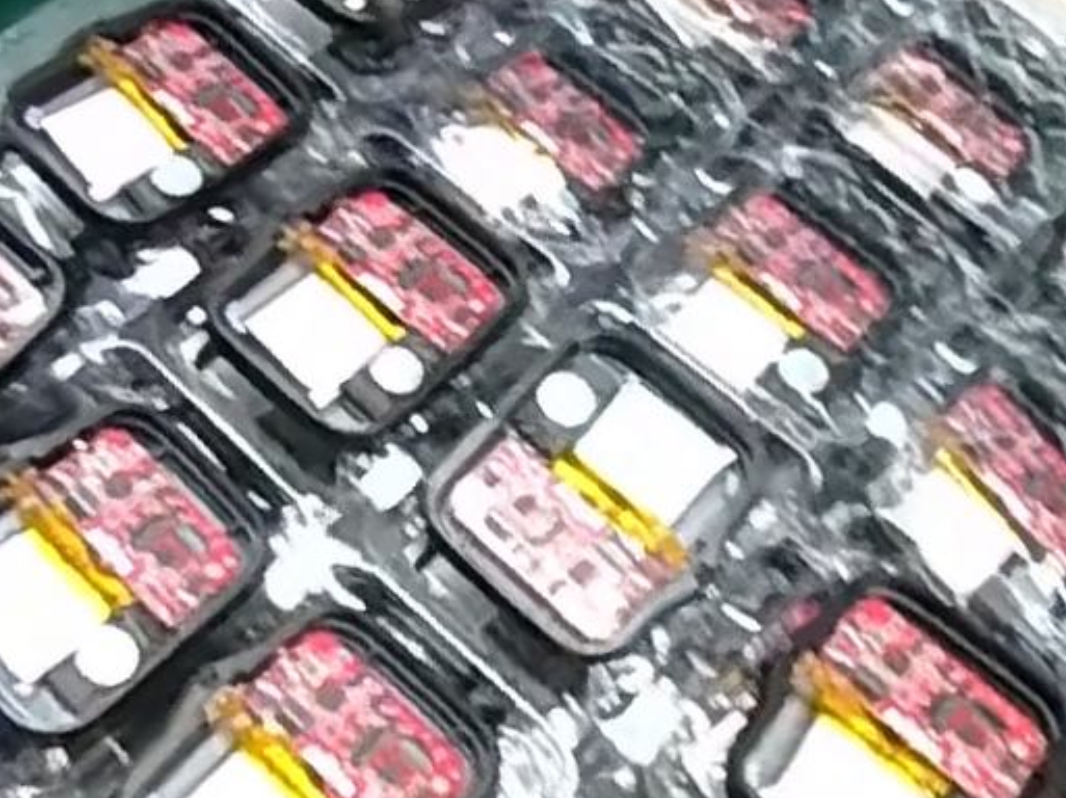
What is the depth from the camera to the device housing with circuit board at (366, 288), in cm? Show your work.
Edge pixels: (269, 392), (463, 206)
Physical size parallel to the image plane ≈ 4.2 cm
Apparent size = √((463 − 269)² + (392 − 206)²) = 269 px
Focal length ≈ 1430 px
Depth = focal length × physical size / apparent size = 1430 × 4.2 / 269 = 22.3 cm
